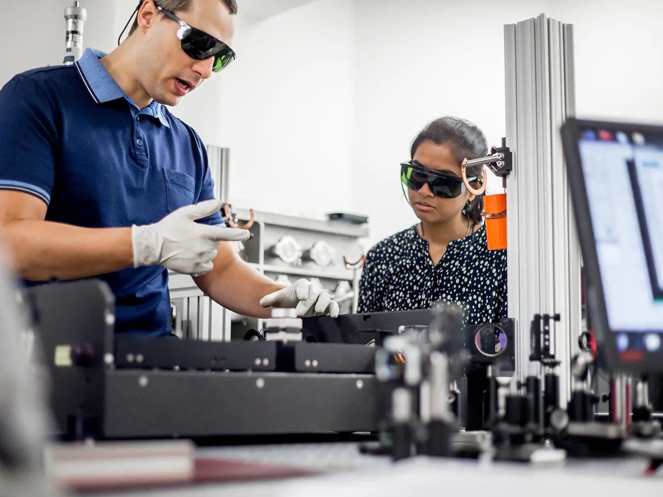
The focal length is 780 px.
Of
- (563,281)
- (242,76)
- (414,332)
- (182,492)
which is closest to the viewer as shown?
(182,492)

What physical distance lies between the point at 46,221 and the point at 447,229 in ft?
5.85

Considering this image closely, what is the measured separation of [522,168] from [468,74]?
4.37 meters

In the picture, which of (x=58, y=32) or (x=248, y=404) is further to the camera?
(x=58, y=32)

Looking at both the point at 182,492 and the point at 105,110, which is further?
the point at 105,110

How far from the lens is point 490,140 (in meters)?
5.43

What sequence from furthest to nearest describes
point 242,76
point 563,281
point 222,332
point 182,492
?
point 242,76 > point 222,332 > point 563,281 > point 182,492

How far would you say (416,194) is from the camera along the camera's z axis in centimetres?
278

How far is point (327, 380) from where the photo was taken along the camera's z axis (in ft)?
3.66

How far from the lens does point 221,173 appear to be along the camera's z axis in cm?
420

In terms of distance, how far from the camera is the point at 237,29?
5.07 m

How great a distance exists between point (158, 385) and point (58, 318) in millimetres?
171

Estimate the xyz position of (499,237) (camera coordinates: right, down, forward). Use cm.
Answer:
(34, -2, 157)

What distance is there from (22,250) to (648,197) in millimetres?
1065

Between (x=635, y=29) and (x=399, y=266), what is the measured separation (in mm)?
3068

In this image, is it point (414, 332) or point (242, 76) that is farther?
point (242, 76)

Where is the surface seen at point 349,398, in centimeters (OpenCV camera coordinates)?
(3, 22, 115)

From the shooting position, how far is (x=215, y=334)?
11.7 feet

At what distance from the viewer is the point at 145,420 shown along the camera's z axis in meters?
0.93

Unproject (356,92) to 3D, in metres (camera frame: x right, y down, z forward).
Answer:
(0.19, -1.20, 6.04)

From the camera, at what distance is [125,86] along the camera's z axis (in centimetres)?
185

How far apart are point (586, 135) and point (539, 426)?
1.19 feet

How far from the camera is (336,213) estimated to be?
477cm
